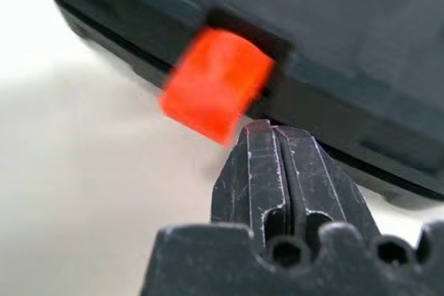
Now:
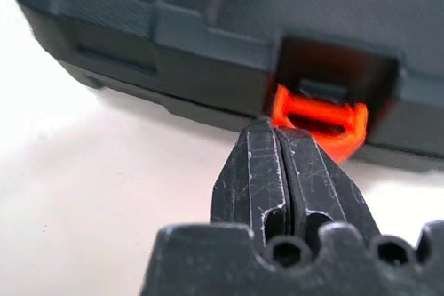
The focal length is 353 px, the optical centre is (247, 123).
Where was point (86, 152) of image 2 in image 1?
[97, 108]
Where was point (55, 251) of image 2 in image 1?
[60, 182]
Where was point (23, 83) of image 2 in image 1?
[51, 48]
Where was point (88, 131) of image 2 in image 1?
[101, 92]
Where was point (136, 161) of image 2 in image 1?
[138, 120]
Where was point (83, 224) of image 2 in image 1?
[86, 164]
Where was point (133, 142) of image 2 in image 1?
[138, 105]
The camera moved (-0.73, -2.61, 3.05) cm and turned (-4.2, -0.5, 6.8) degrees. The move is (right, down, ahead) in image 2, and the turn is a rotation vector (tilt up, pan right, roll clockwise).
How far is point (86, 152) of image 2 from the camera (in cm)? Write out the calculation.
In image 1: (97, 108)
Lens distortion: small
Corrected for the turn = (97, 108) rotated by (4.2, 0.5, -6.8) degrees = (98, 100)
Disparity in y = 100 − 152 = -52 px
Pixels from centre = 100 − 123 = -23 px
Depth = (focal length × move down − pixels from centre × move ahead) ÷ disparity = (353 × (-2.61) − (-23) × 3.05) ÷ (-52) = (-921.33 − (-70.15)) ÷ (-52) = -851.18 ÷ (-52) = 16.4 cm
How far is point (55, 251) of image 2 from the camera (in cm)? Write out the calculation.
In image 1: (60, 182)
Lens distortion: small
Corrected for the turn = (60, 182) rotated by (4.2, 0.5, -6.8) degrees = (73, 177)
Disparity in y = 177 − 251 = -74 px
Pixels from centre = 177 − 123 = 54 px
Depth = (focal length × move down − pixels from centre × move ahead) ÷ disparity = (353 × (-2.61) − 54 × 3.05) ÷ (-74) = (-921.33 − 164.7) ÷ (-74) = -1086.03 ÷ (-74) = 14.7 cm
